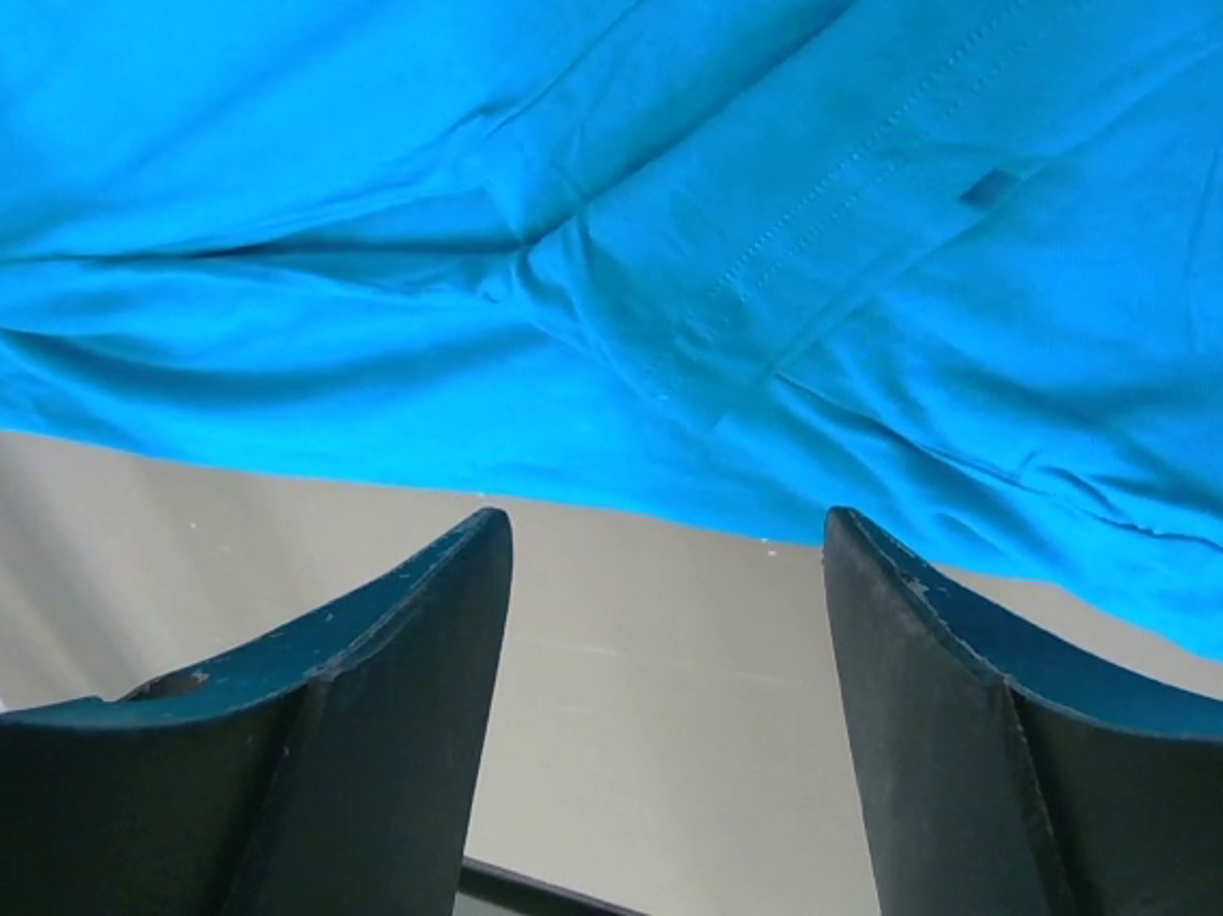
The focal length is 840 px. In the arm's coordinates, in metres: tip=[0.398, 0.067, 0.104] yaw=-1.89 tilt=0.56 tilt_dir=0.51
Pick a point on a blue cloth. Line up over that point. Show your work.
Blue cloth: pixel (741, 209)
Spot straight below the gripper: (798, 354)
Offset right in the picture: about -0.014 m
Offset up in the picture: about 0.036 m
Picture right, in the arm's axes = (cos(yaw), sin(yaw)) = (cos(-1.89), sin(-1.89)) = (-0.314, -0.949)
Picture up, in the arm's axes = (-sin(yaw), cos(yaw)) = (0.949, -0.314)
Move = offset right * picture right + offset up * picture up = -0.014 * (-0.314, -0.949) + 0.036 * (0.949, -0.314) = (0.039, 0.002) m
Target = tip + move = (0.398, 0.067) + (0.039, 0.002) = (0.437, 0.069) m
Length of the move = sqrt(0.039^2 + 0.002^2) = 0.039 m
Lined up already (within 0.02 m)? 0.039 >= 0.02, so no
